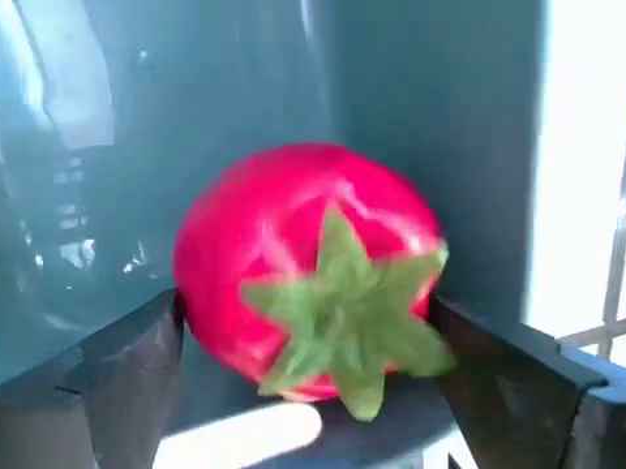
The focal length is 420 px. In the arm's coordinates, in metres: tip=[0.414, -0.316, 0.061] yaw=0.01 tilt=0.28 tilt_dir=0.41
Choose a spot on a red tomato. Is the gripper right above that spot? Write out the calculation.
Red tomato: pixel (312, 254)
Going straight down, the gripper lands at: (310, 306)
Error right in the image ~ -0.005 m
Error up in the image ~ 0.018 m
Image right, in the arm's axes = (cos(yaw), sin(yaw)) = (cos(0.01), sin(0.01)) = (1.000, 0.010)
Image up, in the arm's axes = (-sin(yaw), cos(yaw)) = (-0.010, 1.000)
Move = error right * image right + error up * image up = -0.005 * (1.000, 0.010) + 0.018 * (-0.010, 1.000) = (-0.005, 0.018) m
Goal = tip + move = (0.414, -0.316) + (-0.005, 0.018) = (0.409, -0.298) m
Distance to move = sqrt((-0.005)**2 + 0.018**2) = 0.019 m
Lined up (within 0.02 m)? 0.019 < 0.02, so yes
